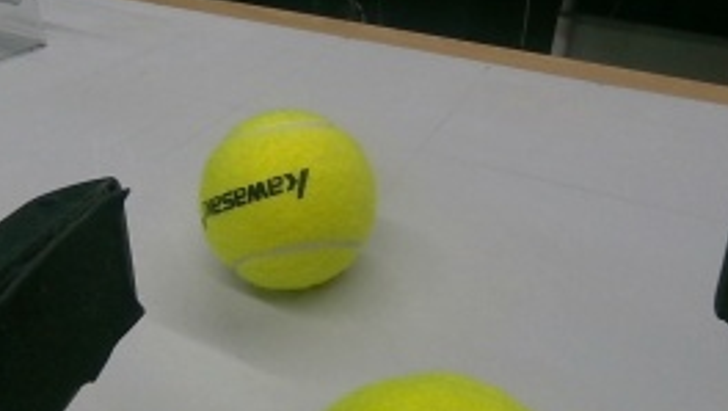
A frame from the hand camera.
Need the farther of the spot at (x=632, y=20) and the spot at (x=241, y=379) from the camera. The spot at (x=632, y=20)
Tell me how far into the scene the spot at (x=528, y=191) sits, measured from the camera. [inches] 11.6 inches
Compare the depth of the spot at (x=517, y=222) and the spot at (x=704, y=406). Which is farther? The spot at (x=517, y=222)
